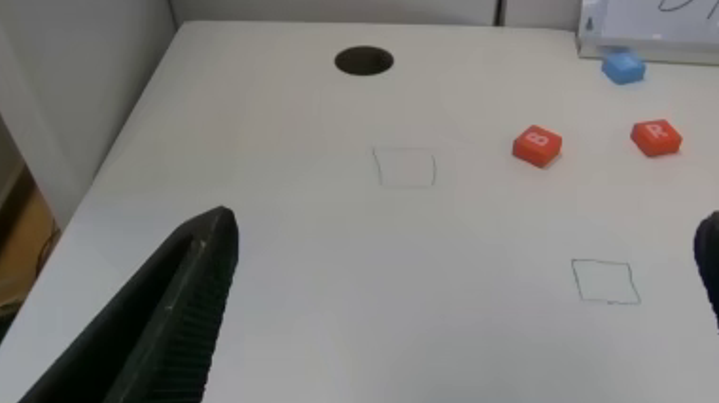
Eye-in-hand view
**If I'm looking through this camera, how far away is the point at column 280, row 277? Answer in cm. No need to be exact.**
41

**The point at column 661, row 74 is how far from the camera? Answer in cm. No need to be exact.**
60

**What depth would a depth sensor at the camera report for the point at column 532, row 35? Answer in cm. No need to be exact.**
66

